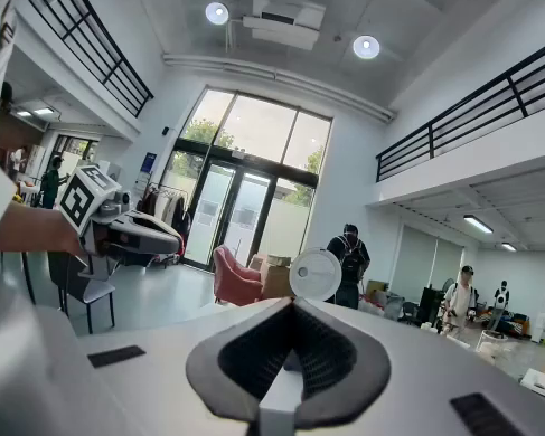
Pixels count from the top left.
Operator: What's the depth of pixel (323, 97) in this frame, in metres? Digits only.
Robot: 3.39
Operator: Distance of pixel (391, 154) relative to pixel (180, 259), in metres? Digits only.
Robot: 5.07
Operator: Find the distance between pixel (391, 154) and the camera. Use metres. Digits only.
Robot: 2.98
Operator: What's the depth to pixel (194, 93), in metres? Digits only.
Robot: 3.45
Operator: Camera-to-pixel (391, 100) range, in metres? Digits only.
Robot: 2.99
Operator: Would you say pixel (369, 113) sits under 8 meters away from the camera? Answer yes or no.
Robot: Yes.
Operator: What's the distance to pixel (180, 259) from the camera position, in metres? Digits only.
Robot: 3.45
